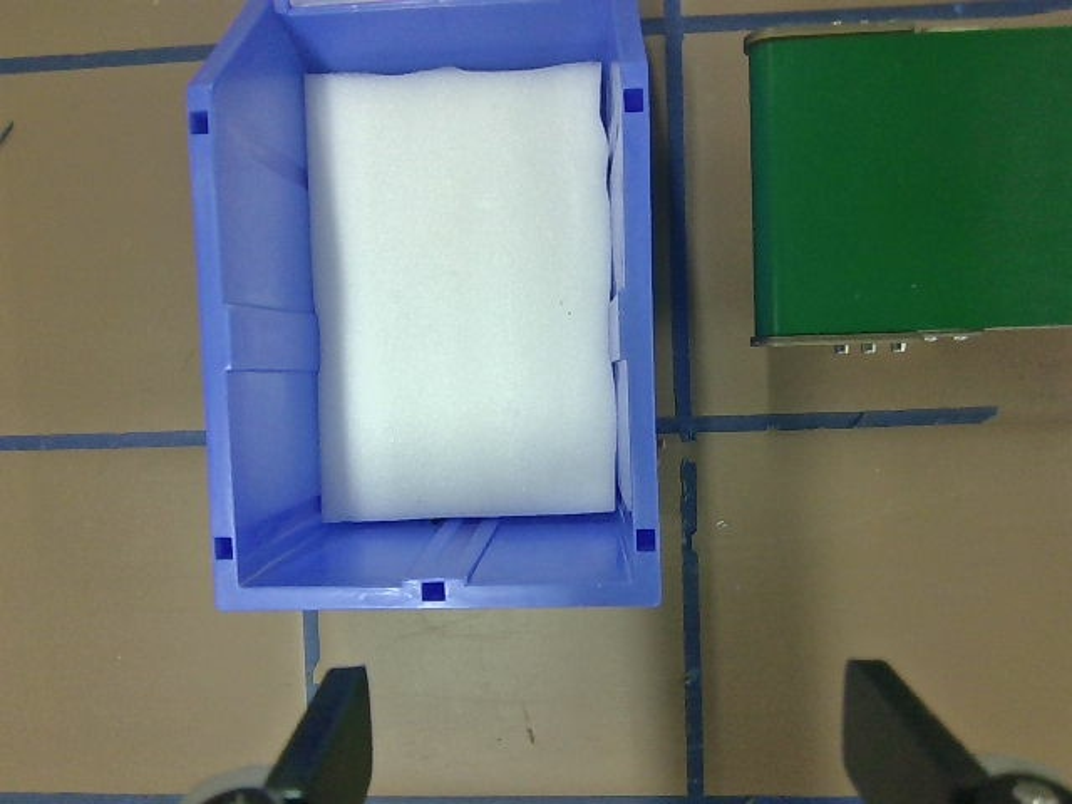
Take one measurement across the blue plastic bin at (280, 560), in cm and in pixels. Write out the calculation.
Physical size ≈ 20.0 cm
Edge pixels: (201, 309), (650, 298)
Size in pixels = √((650 − 201)² + (309 − 298)²) = 449 px
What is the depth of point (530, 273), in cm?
44.2
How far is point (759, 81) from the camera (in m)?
0.40
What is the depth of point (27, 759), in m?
0.51
